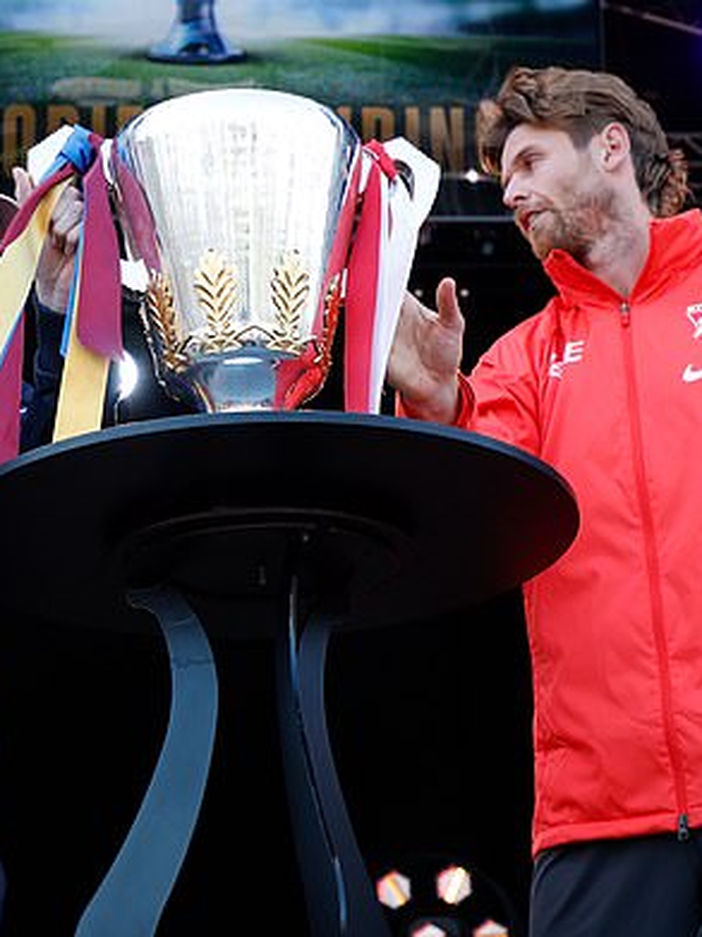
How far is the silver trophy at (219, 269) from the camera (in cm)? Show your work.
Endpoints: (236, 88), (236, 411)
Physical span ≈ 26.0 cm
Span in the image = 411 - 88 = 323 px
Focal length ≈ 1630 px
Depth = focal length × physical span / span in the image = 1630 × 26.0 / 323 = 131.2 cm
